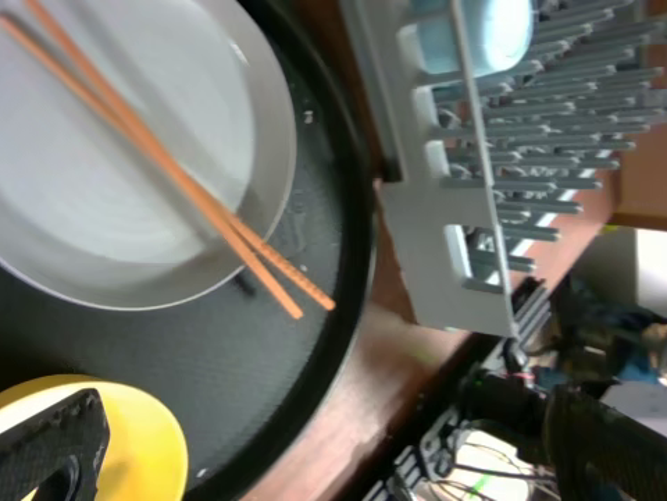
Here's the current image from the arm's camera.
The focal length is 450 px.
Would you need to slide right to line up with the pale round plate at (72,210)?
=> No.
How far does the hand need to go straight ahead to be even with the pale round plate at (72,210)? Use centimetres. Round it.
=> 15 cm.
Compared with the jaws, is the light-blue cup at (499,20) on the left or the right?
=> Right.
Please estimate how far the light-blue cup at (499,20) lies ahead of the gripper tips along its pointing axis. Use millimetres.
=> 253 mm.
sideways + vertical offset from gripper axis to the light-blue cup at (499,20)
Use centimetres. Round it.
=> Right 11 cm, up 8 cm.
